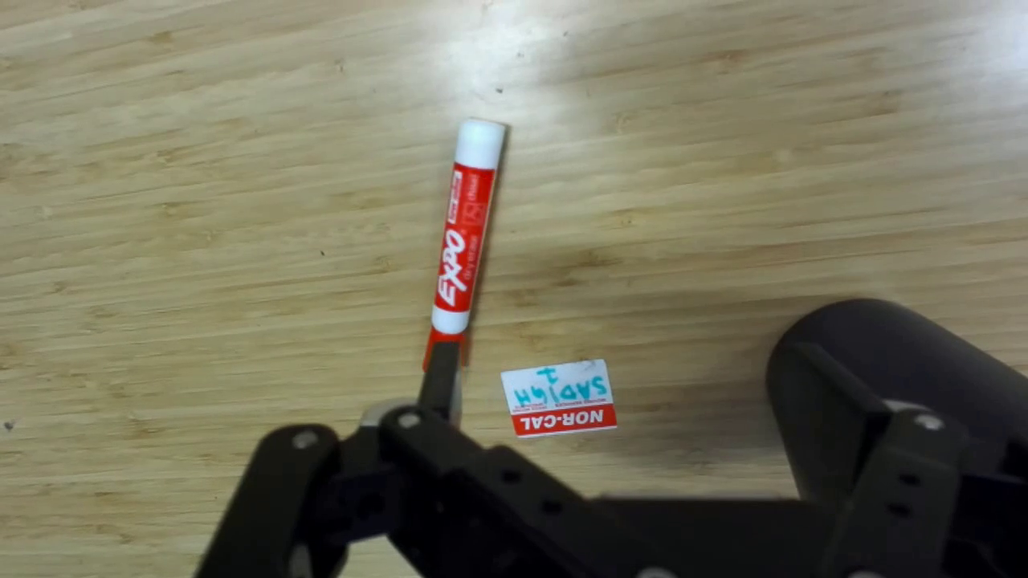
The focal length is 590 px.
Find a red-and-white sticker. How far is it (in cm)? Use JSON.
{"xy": [558, 394], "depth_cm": 28.6}
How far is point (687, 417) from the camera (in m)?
0.28
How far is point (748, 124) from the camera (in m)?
0.23
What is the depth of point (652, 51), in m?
0.22
